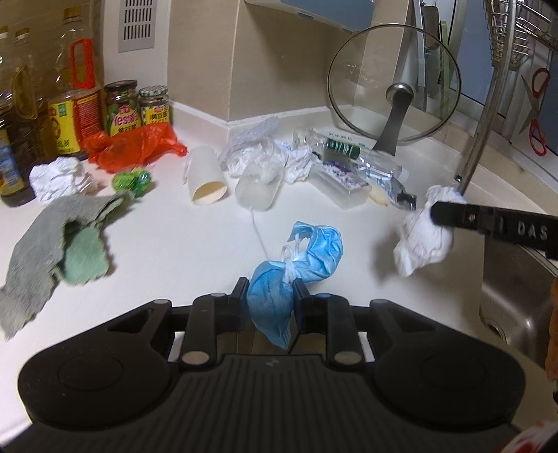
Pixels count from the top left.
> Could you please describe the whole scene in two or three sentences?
A black gripper reaches over a white kitchen counter, with a crumpled blue and white item between its fingers. Bottles, jars, cloths and assorted crumpled packaging are spread along the counter, and a mesh splatter screen leans at the back. Another dark gripper comes in from the right near a crumpled white item.
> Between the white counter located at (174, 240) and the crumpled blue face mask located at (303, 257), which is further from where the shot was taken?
The white counter.
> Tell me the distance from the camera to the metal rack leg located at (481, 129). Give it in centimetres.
29.1 cm.
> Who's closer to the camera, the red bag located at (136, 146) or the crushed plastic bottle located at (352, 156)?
The red bag.
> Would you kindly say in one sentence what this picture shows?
It shows a robot gripper with a crumpled blue and white item at a cluttered kitchen counter, while a second gripper reaches in from the right.
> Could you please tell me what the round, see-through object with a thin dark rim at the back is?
A mesh splatter screen or lid
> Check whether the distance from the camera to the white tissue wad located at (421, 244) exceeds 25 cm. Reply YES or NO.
NO.
